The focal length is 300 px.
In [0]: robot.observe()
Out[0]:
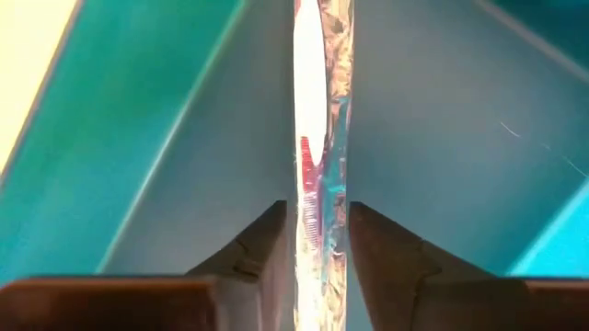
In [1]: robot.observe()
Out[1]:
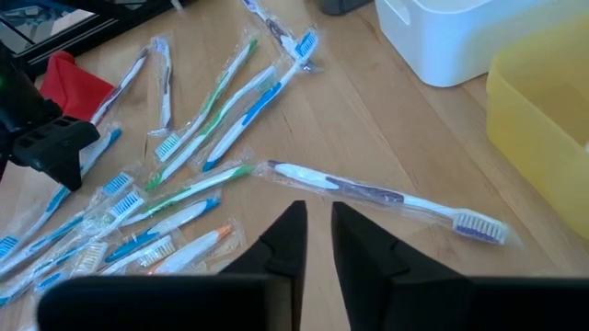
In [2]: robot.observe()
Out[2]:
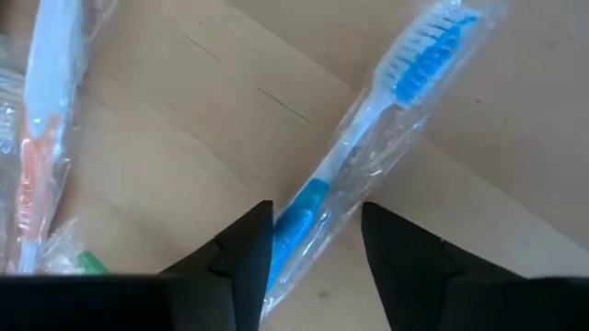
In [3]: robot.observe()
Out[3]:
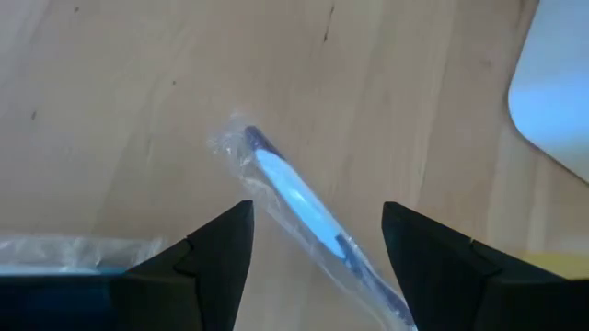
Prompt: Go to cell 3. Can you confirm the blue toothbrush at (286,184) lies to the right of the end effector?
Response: No

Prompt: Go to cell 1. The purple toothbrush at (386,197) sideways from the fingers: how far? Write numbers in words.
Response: Six centimetres right

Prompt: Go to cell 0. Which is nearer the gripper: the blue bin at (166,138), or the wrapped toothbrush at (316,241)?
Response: The wrapped toothbrush

